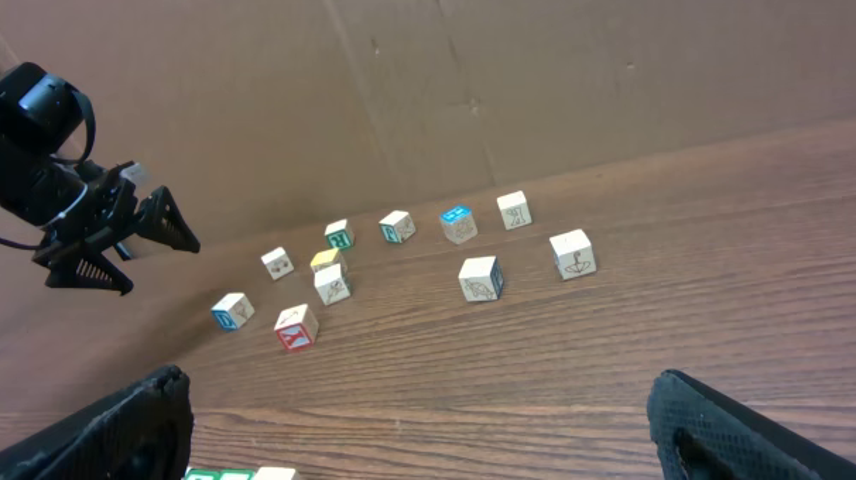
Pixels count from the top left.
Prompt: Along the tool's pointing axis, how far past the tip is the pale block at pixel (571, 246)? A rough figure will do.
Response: Estimated 11 in.

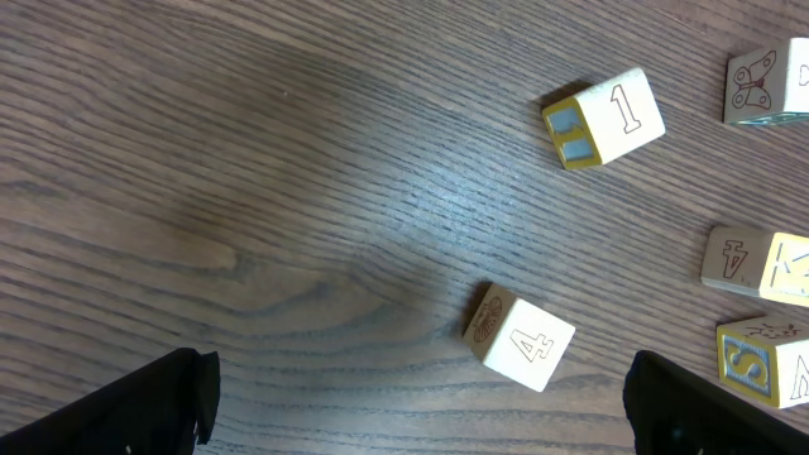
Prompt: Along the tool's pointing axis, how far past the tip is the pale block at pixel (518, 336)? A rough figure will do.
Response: Estimated 2 in.

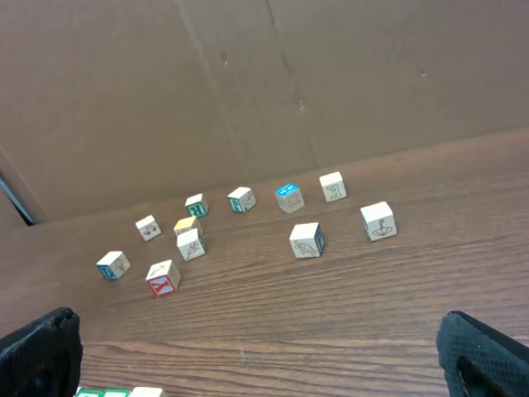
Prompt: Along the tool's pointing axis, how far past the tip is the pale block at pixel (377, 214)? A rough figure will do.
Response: Estimated 11 in.

